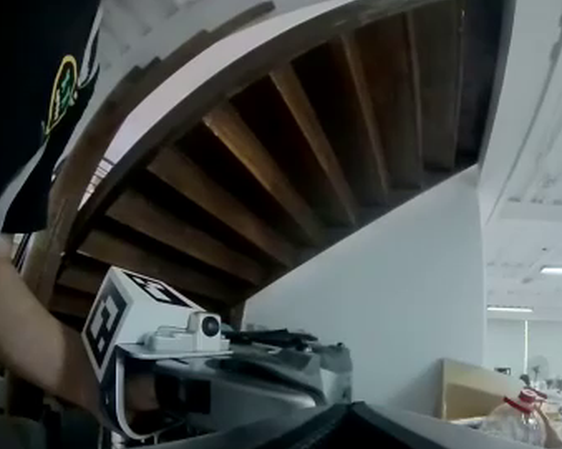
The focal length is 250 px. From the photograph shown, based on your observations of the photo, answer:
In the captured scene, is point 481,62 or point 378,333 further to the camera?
point 378,333

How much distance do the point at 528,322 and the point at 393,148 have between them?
539.0 centimetres

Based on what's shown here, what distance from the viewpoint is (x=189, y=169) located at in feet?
3.675

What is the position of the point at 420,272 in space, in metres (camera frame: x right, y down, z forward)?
(0.886, 0.292, 1.411)

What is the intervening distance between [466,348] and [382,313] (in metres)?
0.594

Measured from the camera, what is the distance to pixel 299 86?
1015mm

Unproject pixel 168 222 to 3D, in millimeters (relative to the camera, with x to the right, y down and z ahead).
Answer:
(-564, -20, 1290)

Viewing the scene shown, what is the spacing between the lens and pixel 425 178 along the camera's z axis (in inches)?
62.75

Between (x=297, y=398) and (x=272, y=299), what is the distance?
5.836 feet

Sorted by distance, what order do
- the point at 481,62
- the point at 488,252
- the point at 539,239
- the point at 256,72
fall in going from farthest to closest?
1. the point at 488,252
2. the point at 539,239
3. the point at 481,62
4. the point at 256,72

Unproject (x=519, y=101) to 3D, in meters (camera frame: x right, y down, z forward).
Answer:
(1.145, -0.726, 0.884)

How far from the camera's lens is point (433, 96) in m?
1.130

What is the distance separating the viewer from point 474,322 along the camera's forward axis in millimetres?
1127

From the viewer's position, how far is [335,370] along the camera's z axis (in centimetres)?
102.0

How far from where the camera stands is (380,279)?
1514mm

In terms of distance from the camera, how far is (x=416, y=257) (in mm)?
1459

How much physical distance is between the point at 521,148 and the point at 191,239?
2.024m

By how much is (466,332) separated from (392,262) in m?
0.675

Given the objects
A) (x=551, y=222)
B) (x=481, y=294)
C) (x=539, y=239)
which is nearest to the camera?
(x=481, y=294)

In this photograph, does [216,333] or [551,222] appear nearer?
[216,333]

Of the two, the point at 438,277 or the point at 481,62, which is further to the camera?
the point at 438,277

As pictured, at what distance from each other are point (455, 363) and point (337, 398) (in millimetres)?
775

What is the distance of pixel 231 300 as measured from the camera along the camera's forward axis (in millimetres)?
1917
